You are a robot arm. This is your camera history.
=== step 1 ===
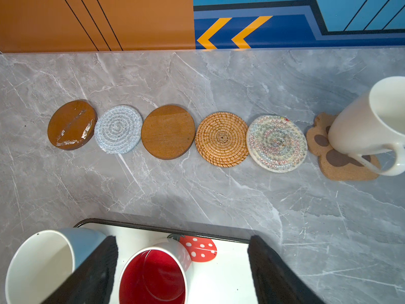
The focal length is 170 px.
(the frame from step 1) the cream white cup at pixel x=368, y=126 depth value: 242 millimeters
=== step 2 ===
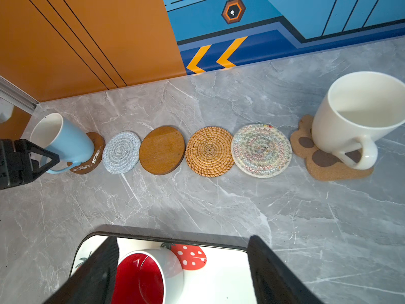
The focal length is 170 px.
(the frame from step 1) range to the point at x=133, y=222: 295 millimeters
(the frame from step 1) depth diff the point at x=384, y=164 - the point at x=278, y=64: -70 millimeters
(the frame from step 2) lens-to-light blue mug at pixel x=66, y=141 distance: 328 millimeters
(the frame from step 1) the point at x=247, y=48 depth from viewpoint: 434 millimeters
